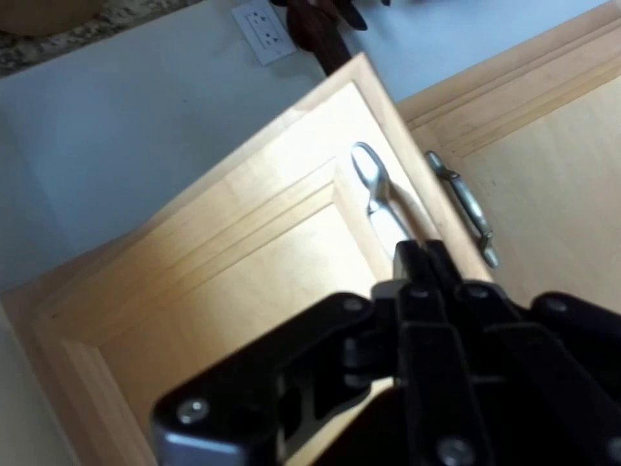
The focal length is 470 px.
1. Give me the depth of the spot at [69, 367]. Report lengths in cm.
38.3 cm
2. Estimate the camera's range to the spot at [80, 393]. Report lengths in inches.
15.0 in
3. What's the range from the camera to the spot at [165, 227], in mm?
302 mm
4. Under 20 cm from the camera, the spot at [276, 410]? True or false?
True
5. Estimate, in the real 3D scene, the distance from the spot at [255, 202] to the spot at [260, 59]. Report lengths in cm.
62.7 cm
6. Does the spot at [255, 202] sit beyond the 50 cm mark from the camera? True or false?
False
